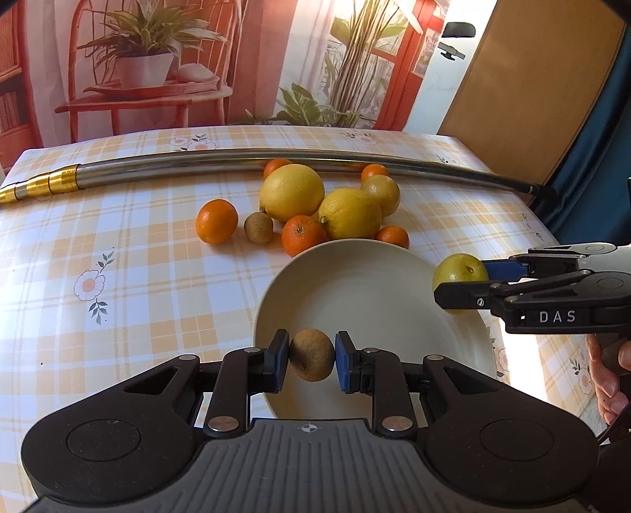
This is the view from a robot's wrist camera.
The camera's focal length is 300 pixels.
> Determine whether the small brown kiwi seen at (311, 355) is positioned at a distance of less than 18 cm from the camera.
Yep
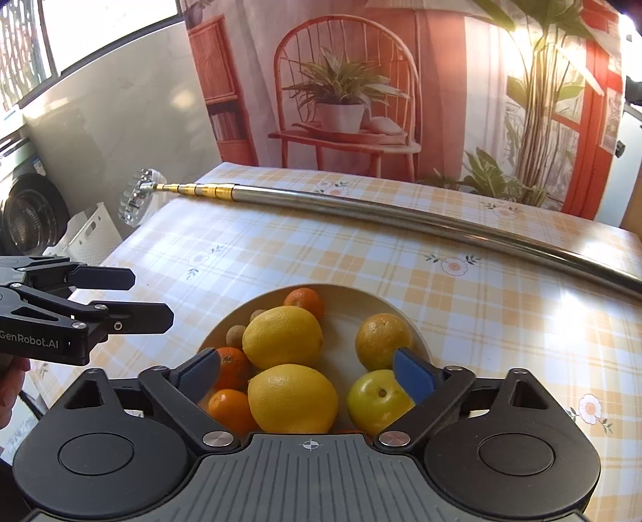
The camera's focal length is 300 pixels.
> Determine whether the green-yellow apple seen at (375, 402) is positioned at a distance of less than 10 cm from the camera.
Nope
